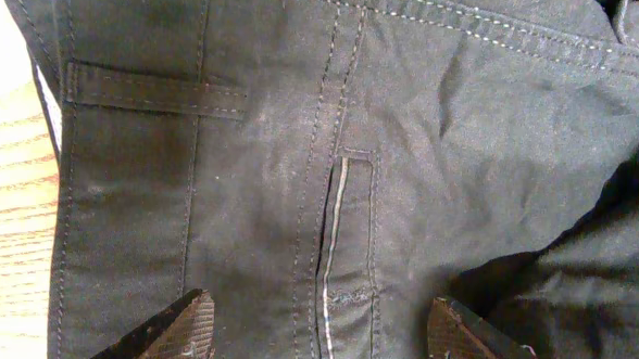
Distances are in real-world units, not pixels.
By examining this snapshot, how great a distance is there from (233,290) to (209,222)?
1.33 inches

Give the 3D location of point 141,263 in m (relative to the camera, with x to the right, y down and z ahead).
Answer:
(-0.073, 0.034, 0.145)

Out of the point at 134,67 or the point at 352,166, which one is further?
the point at 352,166

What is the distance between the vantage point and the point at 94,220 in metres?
0.14

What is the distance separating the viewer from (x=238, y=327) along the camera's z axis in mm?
162

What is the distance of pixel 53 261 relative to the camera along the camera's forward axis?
139 mm

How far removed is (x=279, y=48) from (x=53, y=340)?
5.90 inches

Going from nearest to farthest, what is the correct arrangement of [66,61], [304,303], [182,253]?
[66,61]
[182,253]
[304,303]

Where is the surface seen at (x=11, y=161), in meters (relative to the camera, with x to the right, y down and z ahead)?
(-0.127, -0.008, 0.146)

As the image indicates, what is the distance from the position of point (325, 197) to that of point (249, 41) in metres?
0.07

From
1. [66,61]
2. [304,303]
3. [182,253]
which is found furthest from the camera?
[304,303]

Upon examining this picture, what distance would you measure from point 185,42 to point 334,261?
0.12 m

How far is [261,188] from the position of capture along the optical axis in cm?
15.7

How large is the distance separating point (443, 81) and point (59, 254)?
17.8 cm

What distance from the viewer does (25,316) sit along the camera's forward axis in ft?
0.54

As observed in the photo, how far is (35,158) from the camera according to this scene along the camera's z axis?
0.15 metres

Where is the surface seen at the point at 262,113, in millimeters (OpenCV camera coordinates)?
(-24, -28, 150)

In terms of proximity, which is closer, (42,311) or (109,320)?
(109,320)

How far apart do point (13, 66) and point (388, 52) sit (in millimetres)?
149

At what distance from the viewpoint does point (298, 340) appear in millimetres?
173

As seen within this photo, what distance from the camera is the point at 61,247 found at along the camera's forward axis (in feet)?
0.45

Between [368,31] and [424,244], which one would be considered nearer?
[368,31]

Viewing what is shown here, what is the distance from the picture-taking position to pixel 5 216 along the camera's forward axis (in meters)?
0.15
